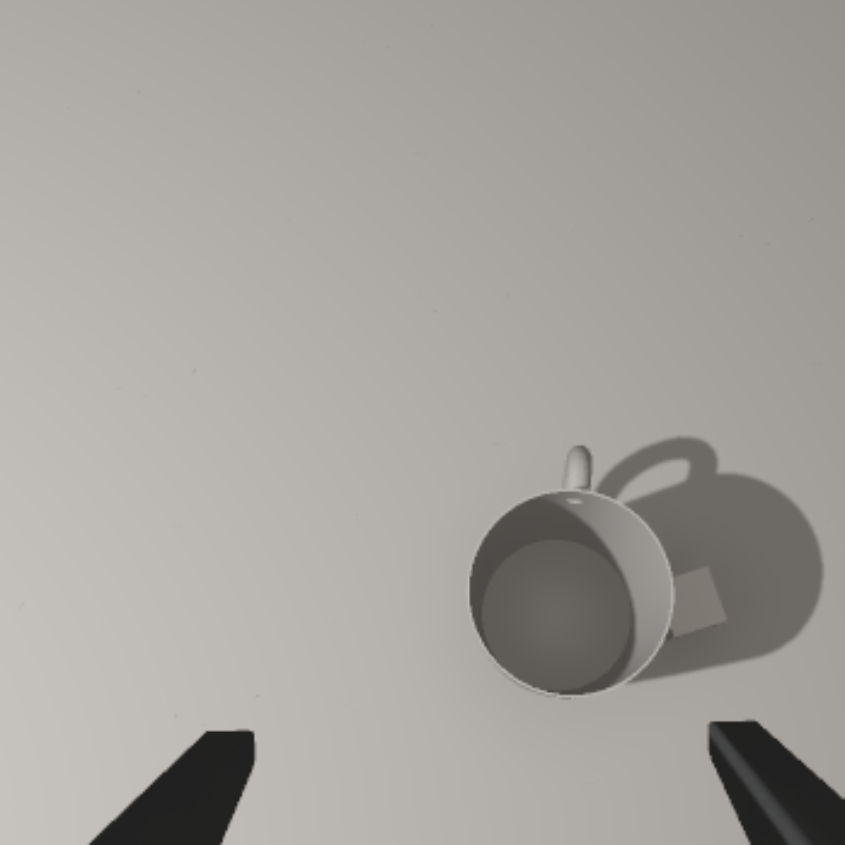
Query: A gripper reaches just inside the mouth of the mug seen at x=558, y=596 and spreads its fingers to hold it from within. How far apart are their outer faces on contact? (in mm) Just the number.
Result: 77
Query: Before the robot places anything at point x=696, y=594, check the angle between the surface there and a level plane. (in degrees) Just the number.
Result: 0
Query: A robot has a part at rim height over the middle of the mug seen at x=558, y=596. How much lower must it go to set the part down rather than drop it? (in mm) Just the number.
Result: 103
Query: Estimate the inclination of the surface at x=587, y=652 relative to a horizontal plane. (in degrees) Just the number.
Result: 0
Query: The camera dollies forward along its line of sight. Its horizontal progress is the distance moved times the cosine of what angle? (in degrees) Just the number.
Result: 75
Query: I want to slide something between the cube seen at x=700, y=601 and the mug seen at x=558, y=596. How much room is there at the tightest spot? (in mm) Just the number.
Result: 8
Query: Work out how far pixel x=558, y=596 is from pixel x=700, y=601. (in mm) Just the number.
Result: 67
